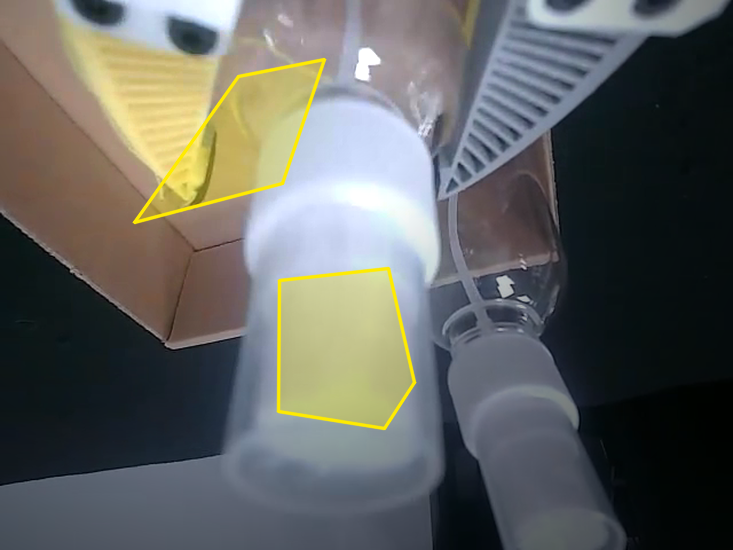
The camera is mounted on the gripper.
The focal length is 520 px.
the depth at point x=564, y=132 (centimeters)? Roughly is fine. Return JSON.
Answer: {"value_cm": 21}
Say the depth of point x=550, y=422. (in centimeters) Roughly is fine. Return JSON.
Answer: {"value_cm": 9}
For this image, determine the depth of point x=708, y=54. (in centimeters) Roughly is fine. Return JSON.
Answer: {"value_cm": 19}
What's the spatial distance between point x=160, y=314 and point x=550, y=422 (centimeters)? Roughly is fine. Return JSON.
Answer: {"value_cm": 18}
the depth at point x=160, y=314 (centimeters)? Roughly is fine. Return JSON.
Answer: {"value_cm": 22}
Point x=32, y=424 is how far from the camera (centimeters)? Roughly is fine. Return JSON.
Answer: {"value_cm": 44}
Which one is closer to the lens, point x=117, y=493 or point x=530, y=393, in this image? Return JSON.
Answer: {"value": "point x=530, y=393"}
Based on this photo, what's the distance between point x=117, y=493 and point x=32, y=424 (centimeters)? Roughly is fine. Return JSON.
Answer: {"value_cm": 40}
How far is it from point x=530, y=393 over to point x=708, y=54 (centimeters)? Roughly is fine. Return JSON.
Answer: {"value_cm": 16}
